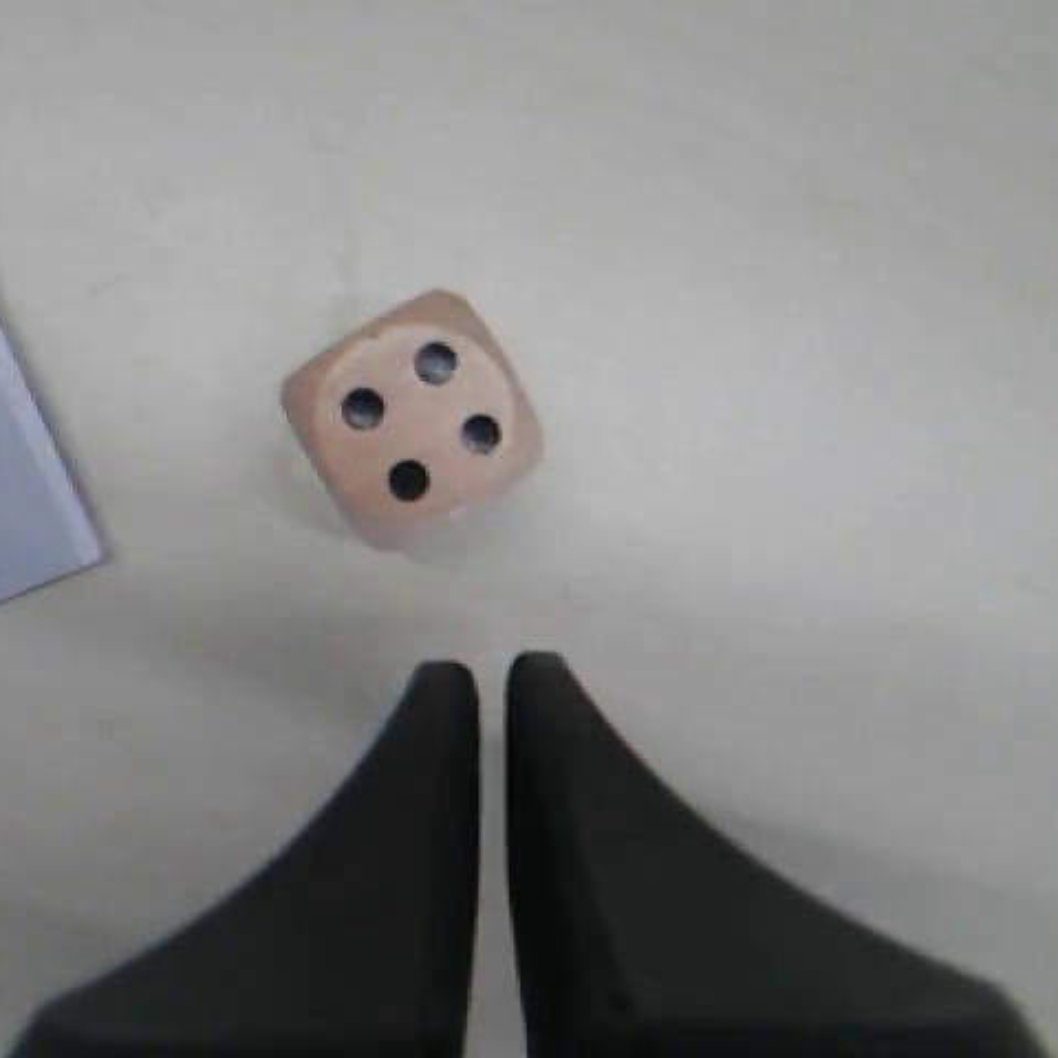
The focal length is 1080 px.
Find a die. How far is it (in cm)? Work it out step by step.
Location: (413, 417)
Endpoints: (319, 475), (510, 365)
Apparent span = sqrt((510 - 319)^2 + (475 - 365)^2) = 220 px
True span: about 2.9 cm
Depth = focal length * true span / apparent span = 1080 * 2.9 / 220 = 14.2 cm
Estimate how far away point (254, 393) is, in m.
0.170
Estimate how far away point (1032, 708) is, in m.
0.178
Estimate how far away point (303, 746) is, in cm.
17.2
